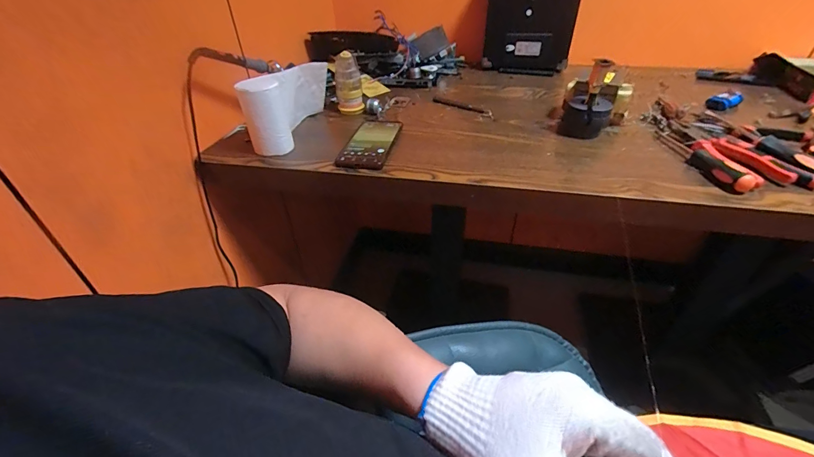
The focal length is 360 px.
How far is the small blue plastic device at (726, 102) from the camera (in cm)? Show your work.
Edges: (705, 107), (743, 97)
Real size across the line of sight ≈ 7.6 cm
Size in pixels = √((743 - 705)² + (107 - 97)²) = 39 px
Depth = focal length · real size / size in pixels = 360 · 7.6 / 39 = 70.2 cm
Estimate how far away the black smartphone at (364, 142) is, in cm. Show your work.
Edges: (335, 165), (402, 123)
Real size across the line of sight ≈ 13.1 cm
Size in pixels = √((402 - 335)² + (165 - 123)²) = 79 px
Depth = focal length · real size / size in pixels = 360 · 13.1 / 79 = 59.7 cm
